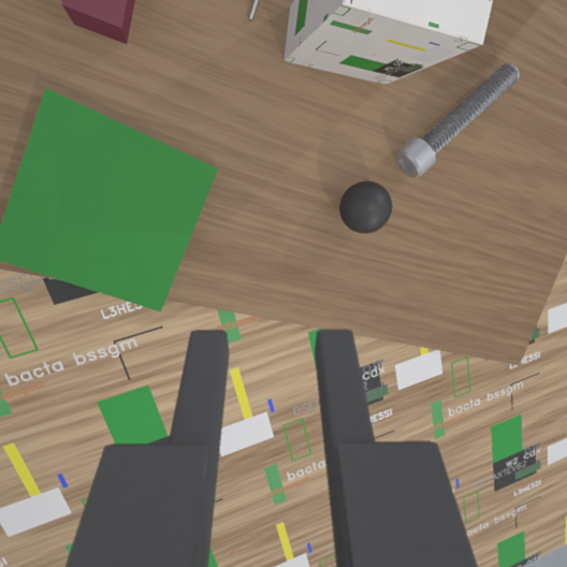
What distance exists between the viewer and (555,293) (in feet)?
1.249

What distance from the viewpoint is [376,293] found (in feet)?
1.062

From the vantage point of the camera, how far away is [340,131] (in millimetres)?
282

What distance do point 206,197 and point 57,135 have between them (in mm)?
91

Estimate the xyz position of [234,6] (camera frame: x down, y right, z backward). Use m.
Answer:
(-0.169, -0.030, -0.244)

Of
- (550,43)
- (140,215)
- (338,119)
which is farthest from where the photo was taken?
(550,43)

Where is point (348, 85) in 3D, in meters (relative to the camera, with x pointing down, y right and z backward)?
(-0.136, 0.045, -0.275)

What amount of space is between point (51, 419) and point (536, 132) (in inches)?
17.02

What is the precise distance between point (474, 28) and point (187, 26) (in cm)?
16.0

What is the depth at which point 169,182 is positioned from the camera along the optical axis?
0.253 m

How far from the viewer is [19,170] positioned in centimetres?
22.9

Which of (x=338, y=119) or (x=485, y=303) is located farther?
(x=485, y=303)

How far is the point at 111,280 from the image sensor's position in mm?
259

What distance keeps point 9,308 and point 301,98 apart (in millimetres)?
236

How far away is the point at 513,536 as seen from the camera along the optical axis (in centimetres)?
46.0

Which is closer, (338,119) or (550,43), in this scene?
(338,119)

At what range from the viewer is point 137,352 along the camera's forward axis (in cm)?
28.5

